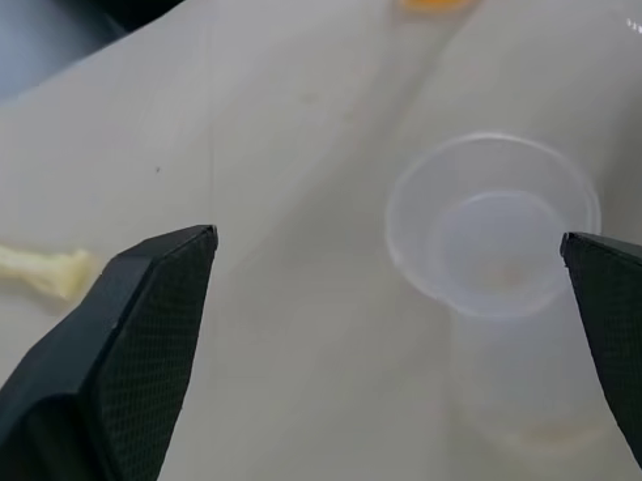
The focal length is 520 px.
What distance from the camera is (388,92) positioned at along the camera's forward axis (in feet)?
1.442

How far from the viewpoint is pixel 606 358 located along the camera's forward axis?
8.4 cm

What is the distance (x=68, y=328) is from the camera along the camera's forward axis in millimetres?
66

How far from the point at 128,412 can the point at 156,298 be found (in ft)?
0.049

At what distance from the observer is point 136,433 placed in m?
0.069

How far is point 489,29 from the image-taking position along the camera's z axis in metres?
0.418

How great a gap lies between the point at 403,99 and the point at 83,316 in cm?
39.2

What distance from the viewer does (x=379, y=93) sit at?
44.4cm

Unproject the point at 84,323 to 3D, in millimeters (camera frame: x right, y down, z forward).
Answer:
(-29, 10, 66)

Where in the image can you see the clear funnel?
(493, 224)

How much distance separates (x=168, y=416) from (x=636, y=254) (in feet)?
0.249

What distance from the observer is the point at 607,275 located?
0.084 m

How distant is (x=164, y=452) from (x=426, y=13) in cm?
48.1

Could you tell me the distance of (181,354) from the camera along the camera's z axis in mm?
83

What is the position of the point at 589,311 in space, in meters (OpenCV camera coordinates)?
(0.048, 0.013, 0.091)
